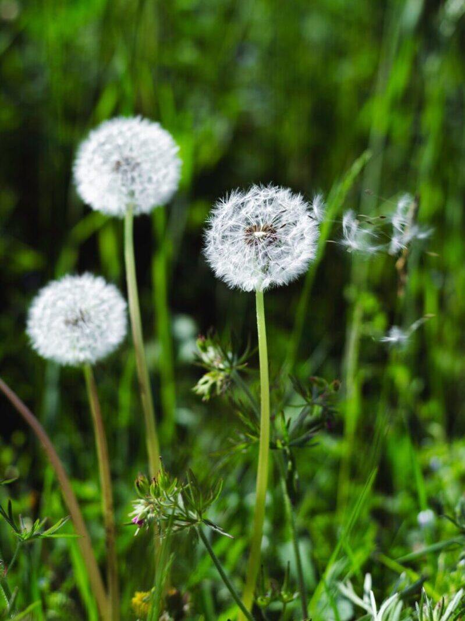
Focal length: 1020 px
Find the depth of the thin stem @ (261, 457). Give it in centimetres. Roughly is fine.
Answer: Roughly 39 centimetres from the viewpoint.
